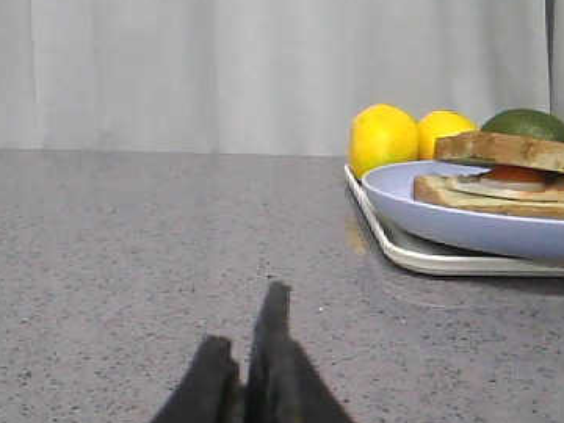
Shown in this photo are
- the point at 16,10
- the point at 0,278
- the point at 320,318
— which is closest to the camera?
the point at 320,318

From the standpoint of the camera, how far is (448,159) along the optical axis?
21.35 inches

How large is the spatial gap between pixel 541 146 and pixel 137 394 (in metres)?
0.316

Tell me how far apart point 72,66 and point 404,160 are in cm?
34.4

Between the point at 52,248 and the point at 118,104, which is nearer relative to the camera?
the point at 52,248

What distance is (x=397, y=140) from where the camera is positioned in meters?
0.650

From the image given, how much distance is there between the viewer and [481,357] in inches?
14.73

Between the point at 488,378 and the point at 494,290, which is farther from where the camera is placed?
the point at 494,290

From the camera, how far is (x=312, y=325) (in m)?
0.403

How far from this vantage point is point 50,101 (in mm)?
769

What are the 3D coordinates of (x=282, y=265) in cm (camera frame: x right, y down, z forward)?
(0.0, 3.4, 48.7)

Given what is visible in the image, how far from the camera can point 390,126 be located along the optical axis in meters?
0.656

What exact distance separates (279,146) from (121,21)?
0.658ft

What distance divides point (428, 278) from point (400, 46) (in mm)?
363

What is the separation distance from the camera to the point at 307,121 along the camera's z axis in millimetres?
792

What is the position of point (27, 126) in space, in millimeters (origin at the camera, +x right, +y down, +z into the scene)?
(-259, -87, 777)

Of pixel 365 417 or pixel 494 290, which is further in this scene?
pixel 494 290

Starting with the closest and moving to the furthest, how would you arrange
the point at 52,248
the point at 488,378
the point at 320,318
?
the point at 488,378
the point at 320,318
the point at 52,248

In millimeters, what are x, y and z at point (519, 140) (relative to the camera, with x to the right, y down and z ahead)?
(154, -46, 507)

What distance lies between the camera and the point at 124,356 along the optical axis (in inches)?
14.34

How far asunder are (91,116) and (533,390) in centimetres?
55.8

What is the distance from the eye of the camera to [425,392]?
0.339 metres

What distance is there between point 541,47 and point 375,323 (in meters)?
0.466
